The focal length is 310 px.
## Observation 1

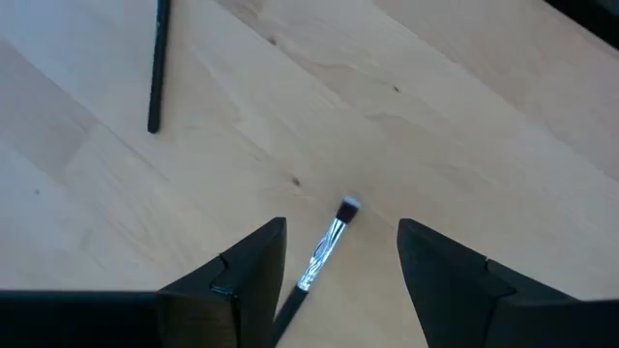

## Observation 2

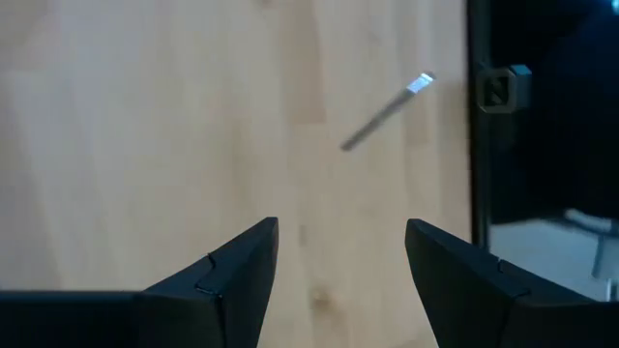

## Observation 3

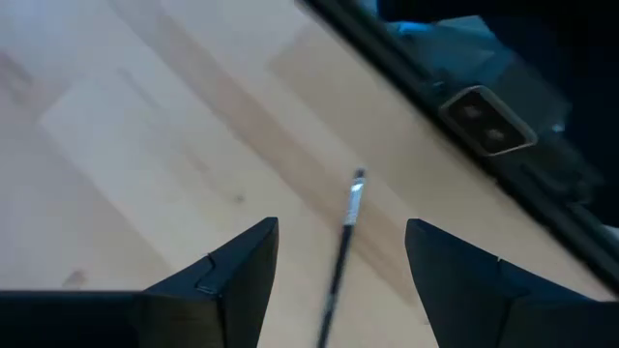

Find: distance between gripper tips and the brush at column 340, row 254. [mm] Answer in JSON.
{"value_mm": 98}

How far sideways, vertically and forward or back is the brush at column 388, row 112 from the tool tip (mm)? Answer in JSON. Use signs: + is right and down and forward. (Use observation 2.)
{"right_mm": 77, "down_mm": -2, "forward_mm": 271}

